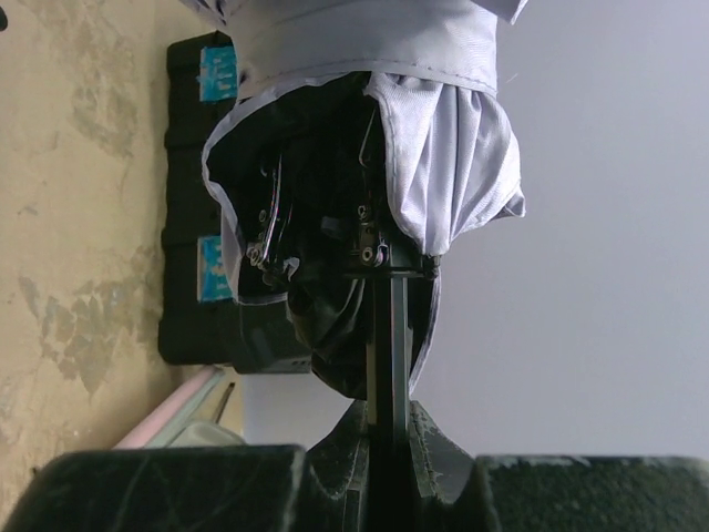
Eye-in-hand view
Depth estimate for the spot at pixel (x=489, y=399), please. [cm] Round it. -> In camera coordinates, the spot at pixel (x=489, y=399) has a depth of 62 cm.
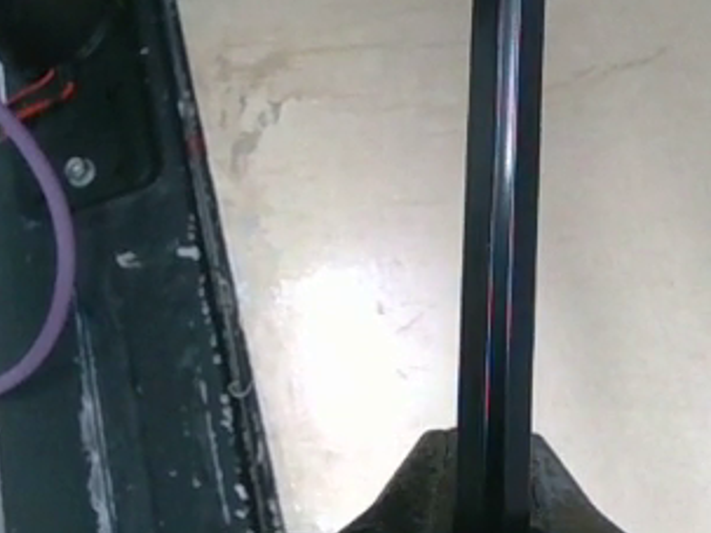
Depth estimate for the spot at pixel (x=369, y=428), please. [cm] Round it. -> In camera coordinates, the spot at pixel (x=369, y=428) has a depth of 44 cm.
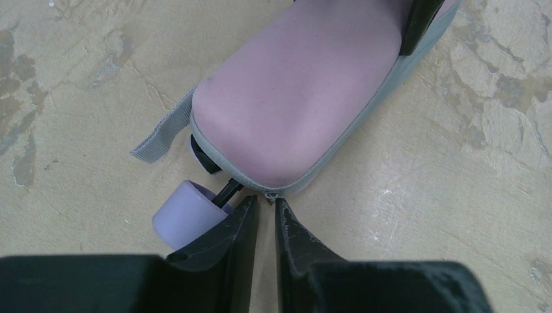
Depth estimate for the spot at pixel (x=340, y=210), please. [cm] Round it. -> In camera coordinates, the spot at pixel (x=340, y=210) has a depth of 17 cm.
